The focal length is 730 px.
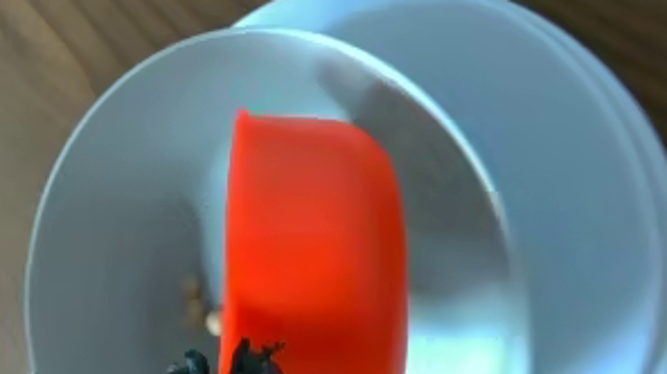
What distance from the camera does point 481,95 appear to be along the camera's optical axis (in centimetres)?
17.9

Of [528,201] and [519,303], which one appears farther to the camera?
[528,201]

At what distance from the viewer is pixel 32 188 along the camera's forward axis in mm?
292

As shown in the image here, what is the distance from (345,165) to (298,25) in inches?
3.38

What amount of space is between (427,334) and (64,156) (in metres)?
0.10

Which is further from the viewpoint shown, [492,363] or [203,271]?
[203,271]

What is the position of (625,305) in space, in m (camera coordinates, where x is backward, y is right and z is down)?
(-0.166, 0.060, 0.024)

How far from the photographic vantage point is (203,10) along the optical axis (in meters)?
0.26

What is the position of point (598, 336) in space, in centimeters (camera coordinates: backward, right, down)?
(-16.8, 5.5, 3.1)

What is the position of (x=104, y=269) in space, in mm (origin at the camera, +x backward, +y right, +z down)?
(-192, -62, 22)

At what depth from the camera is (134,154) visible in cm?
18.6

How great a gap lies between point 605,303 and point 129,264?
0.12 m

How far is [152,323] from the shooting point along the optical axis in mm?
199

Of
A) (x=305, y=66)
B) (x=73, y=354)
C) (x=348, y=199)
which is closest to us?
(x=348, y=199)

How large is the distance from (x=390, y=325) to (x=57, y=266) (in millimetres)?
101

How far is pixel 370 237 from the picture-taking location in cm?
11.8

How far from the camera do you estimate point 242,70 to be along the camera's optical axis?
16.5 centimetres

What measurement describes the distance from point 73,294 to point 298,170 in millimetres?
95

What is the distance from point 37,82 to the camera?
0.29 m

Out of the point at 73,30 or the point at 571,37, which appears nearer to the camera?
the point at 571,37

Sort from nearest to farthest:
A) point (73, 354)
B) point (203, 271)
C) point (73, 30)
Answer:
point (73, 354), point (203, 271), point (73, 30)

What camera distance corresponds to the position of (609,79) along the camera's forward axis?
0.599 feet

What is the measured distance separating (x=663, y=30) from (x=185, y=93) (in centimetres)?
12.3
